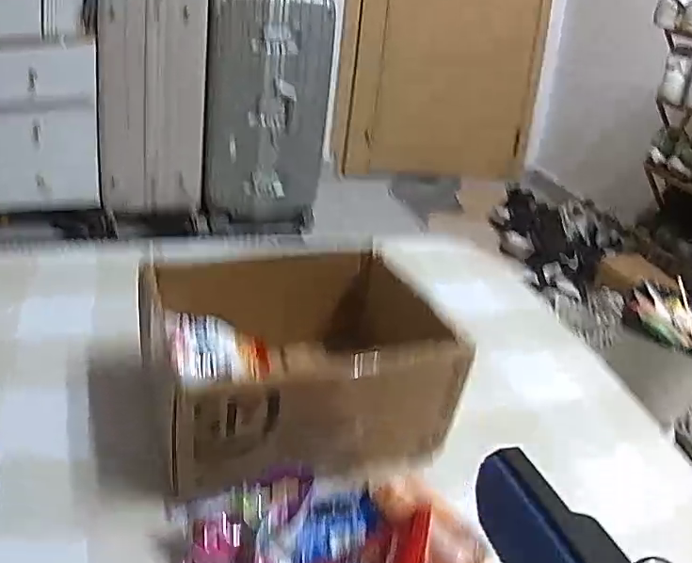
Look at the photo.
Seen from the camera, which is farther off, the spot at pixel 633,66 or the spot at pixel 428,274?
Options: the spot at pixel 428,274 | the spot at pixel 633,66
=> the spot at pixel 633,66
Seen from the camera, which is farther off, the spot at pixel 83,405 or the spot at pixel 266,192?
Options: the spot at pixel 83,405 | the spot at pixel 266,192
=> the spot at pixel 266,192
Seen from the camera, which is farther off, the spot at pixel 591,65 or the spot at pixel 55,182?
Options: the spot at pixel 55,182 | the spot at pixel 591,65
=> the spot at pixel 591,65
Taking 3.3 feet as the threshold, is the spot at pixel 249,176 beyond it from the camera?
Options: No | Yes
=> Yes
